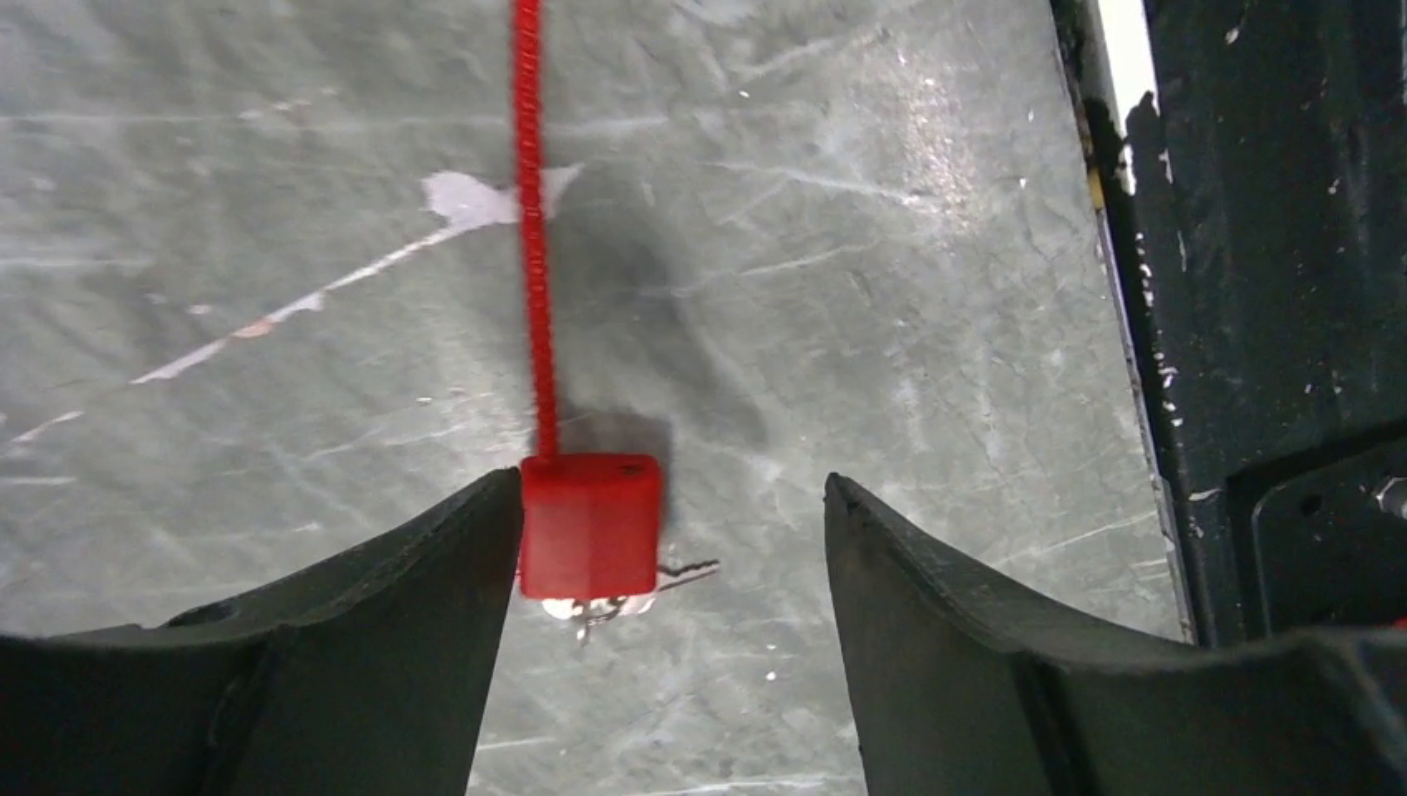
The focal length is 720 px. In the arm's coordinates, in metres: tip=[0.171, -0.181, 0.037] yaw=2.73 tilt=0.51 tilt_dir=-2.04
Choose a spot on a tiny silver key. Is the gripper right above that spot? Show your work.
Tiny silver key: pixel (689, 572)
Going straight down, the gripper lands at: (674, 427)
Offset right in the image ≈ 0.004 m
Offset up in the image ≈ -0.044 m
Image right, in the arm's axes = (cos(yaw), sin(yaw)) = (cos(2.73), sin(2.73)) = (-0.916, 0.400)
Image up, in the arm's axes = (-sin(yaw), cos(yaw)) = (-0.400, -0.916)
Move = offset right × image right + offset up × image up = 0.004 × (-0.916, 0.400) + (-0.044) × (-0.400, -0.916) = (0.014, 0.042) m
New position = tip + move = (0.171, -0.181) + (0.014, 0.042) = (0.185, -0.139) m
Distance to move = √(0.014² + 0.042²) = 0.044 m
Lined up (within 0.02 m)? 0.044 ≥ 0.02, so no
